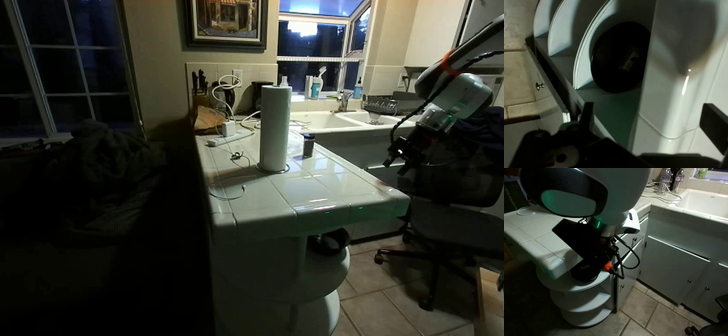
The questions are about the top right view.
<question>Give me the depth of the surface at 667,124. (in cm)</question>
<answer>22.6 centimetres</answer>
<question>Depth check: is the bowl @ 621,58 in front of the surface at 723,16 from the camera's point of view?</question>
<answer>No</answer>
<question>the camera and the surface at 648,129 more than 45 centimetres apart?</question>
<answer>No</answer>
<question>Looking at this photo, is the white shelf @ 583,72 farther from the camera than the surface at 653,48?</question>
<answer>Yes</answer>
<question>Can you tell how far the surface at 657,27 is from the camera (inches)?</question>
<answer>8.4 inches</answer>
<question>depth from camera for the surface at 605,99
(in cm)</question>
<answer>48.9 centimetres</answer>
